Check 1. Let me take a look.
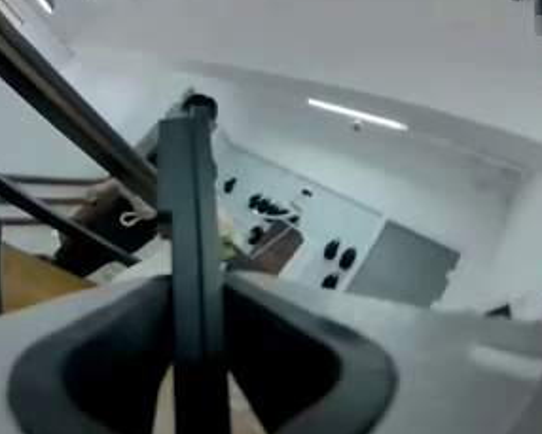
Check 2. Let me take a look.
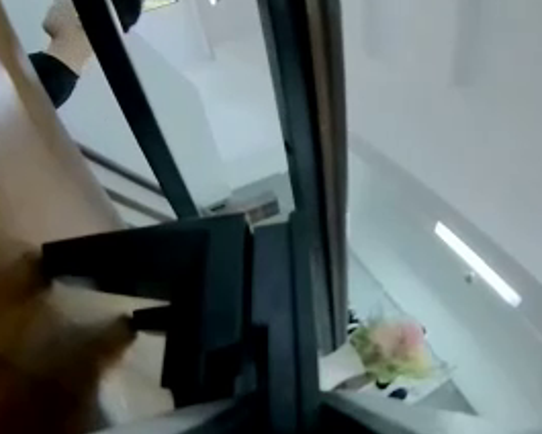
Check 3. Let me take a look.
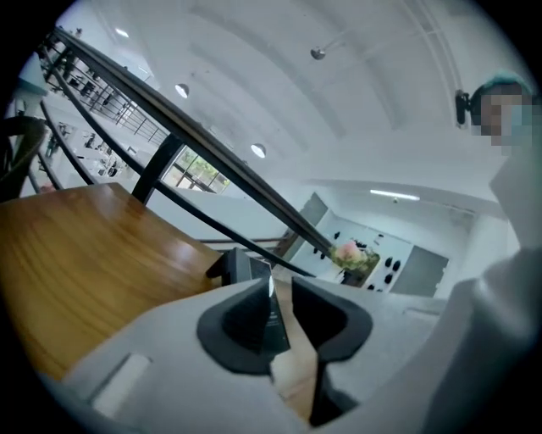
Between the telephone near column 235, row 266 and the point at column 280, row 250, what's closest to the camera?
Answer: Closer: the telephone near column 235, row 266
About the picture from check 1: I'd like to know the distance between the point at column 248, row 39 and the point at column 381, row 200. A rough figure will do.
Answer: roughly 2.5 m
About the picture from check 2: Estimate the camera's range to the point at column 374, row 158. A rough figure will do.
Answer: The point at column 374, row 158 sits about 2.7 m away.
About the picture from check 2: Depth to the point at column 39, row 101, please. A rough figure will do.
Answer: 0.2 m, roughly.
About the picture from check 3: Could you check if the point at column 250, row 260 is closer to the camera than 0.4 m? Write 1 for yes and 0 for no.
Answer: 1
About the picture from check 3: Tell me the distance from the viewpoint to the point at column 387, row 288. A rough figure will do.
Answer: Roughly 2.2 m.
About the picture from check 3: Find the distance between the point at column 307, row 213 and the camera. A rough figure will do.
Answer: The camera is 4.0 m from the point at column 307, row 213.
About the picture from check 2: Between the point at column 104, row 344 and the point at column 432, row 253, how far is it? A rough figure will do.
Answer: It comes to 4.3 m.
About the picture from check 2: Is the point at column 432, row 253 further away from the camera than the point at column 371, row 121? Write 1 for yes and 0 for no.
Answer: 1
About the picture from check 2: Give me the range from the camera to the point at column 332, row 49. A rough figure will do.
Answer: 0.3 m.
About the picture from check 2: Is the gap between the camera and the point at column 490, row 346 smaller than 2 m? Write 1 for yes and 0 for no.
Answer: 0
